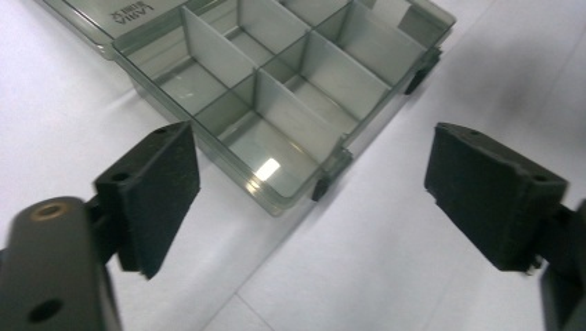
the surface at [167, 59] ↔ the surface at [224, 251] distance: 14 centimeters.
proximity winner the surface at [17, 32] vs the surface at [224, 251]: The surface at [224, 251].
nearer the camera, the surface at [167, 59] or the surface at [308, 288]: The surface at [308, 288].
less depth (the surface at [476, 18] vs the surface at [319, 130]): The surface at [319, 130].
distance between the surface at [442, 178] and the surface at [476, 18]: 29 centimeters.
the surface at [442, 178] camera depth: 9 centimeters.
